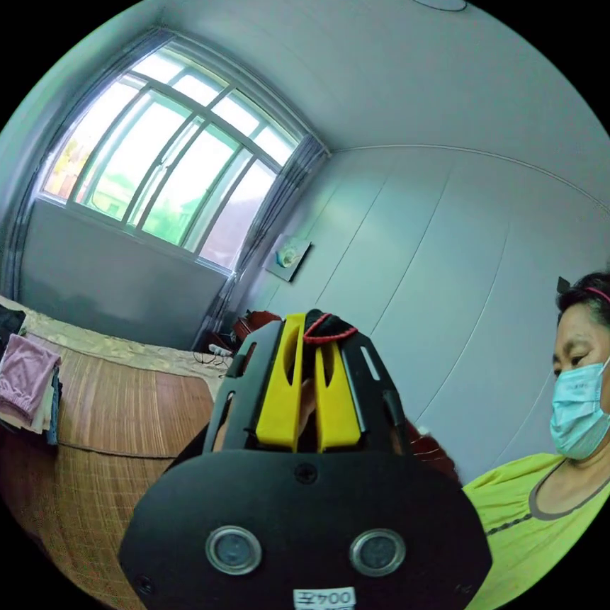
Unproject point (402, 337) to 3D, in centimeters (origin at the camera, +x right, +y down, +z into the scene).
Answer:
(82.7, 26.6, 155.8)

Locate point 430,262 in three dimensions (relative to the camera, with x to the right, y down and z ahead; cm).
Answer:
(110.8, -39.2, 155.9)

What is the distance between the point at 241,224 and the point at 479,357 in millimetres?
3193

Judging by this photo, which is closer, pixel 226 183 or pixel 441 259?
pixel 441 259

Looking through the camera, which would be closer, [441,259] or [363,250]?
[441,259]

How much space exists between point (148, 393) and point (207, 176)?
2584mm

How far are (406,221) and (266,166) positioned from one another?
7.266ft

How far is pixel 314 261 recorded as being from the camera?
2466 millimetres

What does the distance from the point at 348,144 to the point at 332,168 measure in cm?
49.2

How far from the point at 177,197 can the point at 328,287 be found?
2.206m

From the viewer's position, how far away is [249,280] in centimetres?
307.0

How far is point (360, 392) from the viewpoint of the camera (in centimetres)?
7.4

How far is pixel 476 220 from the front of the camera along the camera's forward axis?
1321 millimetres

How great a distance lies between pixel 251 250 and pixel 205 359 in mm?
1770

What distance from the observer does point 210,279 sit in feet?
8.721

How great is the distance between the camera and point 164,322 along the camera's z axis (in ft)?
7.694

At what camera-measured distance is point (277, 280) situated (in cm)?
276.4

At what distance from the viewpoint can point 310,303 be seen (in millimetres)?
2293

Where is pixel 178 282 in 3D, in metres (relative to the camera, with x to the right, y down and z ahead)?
(-1.663, -0.321, 2.346)

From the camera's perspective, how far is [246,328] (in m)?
2.341

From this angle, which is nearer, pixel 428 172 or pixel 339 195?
pixel 428 172
